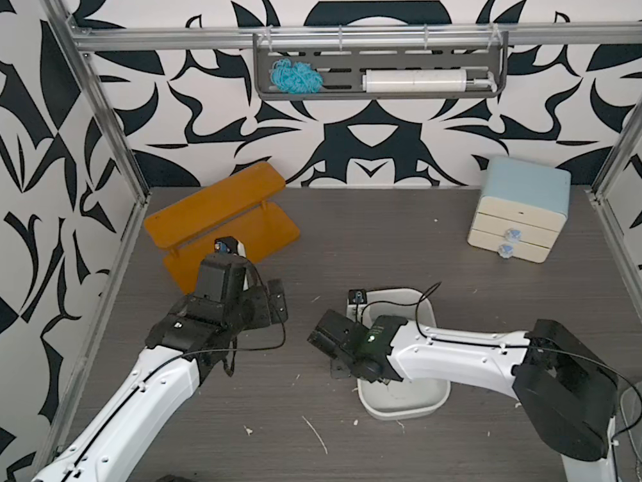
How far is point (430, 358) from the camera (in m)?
0.587
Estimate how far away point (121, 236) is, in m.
1.187
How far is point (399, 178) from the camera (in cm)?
123.9
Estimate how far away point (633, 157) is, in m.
1.144
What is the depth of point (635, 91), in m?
1.051
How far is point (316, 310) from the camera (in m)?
1.015
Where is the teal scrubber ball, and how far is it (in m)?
(288, 74), 0.921 m
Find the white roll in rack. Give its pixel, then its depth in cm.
(373, 81), 91.7 cm
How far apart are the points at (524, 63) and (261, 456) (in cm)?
91.2
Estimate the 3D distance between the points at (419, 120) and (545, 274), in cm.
44.3
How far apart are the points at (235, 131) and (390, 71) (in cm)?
40.2
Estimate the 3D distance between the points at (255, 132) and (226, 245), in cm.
48.1
